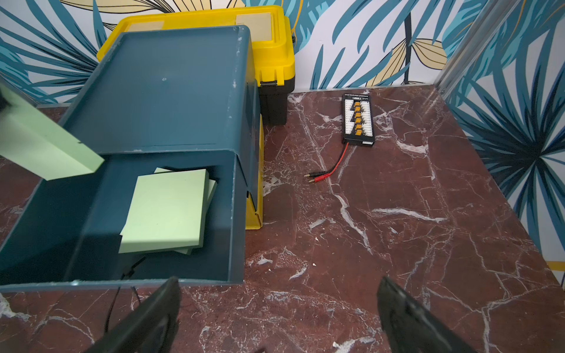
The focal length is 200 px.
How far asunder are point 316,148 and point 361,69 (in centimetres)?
26.2

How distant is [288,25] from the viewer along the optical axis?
0.389 metres

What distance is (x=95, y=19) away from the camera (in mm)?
431

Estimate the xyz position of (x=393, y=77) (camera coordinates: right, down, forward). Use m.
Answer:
(0.324, -0.250, 0.554)

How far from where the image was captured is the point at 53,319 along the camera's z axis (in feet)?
1.027

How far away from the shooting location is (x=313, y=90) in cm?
57.8

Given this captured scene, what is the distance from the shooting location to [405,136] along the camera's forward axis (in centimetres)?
45.6

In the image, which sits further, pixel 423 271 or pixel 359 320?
pixel 423 271

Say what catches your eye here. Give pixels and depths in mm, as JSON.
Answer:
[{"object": "pulled-out top drawer", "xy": [239, 220], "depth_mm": 173}]

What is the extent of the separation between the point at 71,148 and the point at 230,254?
13.7 centimetres

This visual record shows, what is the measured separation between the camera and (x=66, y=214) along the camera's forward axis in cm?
20.2

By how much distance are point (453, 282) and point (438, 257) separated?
3.6cm

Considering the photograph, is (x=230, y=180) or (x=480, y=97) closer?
(x=230, y=180)

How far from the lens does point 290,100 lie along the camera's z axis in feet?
1.740

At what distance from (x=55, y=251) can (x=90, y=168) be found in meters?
0.112

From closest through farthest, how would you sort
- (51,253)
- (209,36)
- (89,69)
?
(51,253), (209,36), (89,69)

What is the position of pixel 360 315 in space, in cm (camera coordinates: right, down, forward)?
(12.5, 19.9, 29.8)

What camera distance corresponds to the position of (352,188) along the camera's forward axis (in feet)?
1.309
